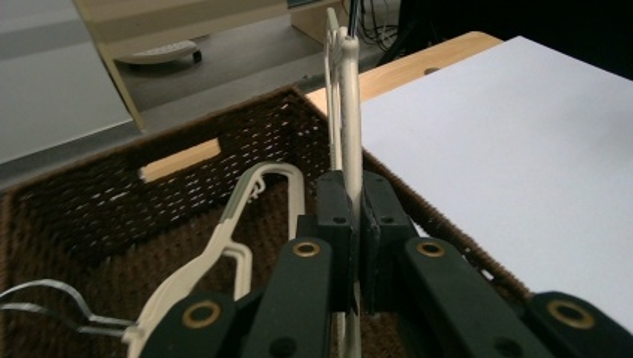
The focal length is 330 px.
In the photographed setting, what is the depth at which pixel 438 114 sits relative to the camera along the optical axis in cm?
51.2

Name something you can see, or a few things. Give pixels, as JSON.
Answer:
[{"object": "cream plastic hanger", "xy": [351, 112]}]

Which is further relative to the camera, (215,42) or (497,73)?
(215,42)

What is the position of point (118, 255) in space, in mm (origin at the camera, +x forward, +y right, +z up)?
(328, -202, -78)

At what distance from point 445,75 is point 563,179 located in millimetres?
271

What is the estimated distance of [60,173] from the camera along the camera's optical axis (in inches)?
10.15

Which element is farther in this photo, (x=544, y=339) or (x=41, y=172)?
(x=41, y=172)

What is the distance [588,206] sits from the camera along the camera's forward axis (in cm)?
38.9

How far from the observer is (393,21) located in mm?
2044

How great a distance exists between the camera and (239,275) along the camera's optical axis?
0.279 metres

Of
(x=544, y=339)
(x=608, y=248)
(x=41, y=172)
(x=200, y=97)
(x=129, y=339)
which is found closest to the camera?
(x=544, y=339)

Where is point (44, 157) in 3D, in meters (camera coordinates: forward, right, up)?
(1.233, -1.048, 0.084)

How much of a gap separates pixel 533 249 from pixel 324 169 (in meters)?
0.243

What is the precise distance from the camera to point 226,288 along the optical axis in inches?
12.15

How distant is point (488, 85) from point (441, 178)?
26.7cm

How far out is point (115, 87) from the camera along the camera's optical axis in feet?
4.109

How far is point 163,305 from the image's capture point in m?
0.231

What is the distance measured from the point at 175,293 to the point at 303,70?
1.682 m
